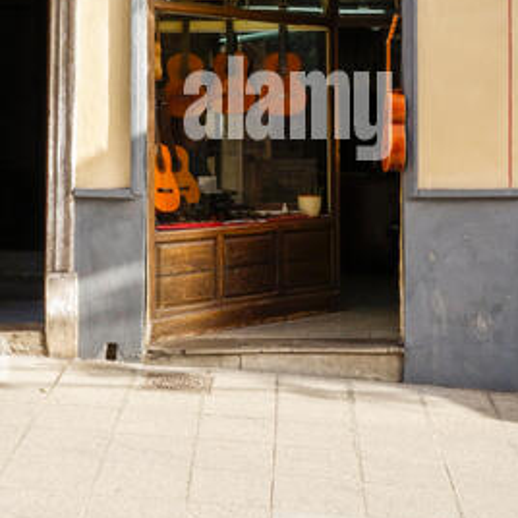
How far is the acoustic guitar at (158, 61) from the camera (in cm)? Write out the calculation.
Opposite edges: (156, 35), (158, 81)
Physical span ≈ 36.6 cm
Apparent span = √((158 - 156)² + (81 - 35)²) = 46 px
Focal length ≈ 1020 px
Distance = focal length · physical span / apparent span = 1020 · 36.6 / 46 = 811.6 cm
